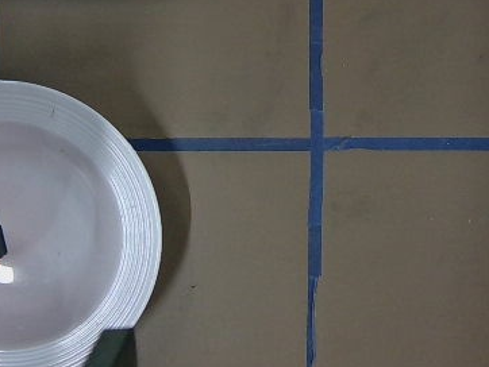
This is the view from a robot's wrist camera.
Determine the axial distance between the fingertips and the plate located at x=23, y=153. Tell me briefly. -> The approach depth from the fingertips to the plate located at x=23, y=153 is about 11.8 inches.
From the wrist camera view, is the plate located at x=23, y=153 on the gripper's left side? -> Yes
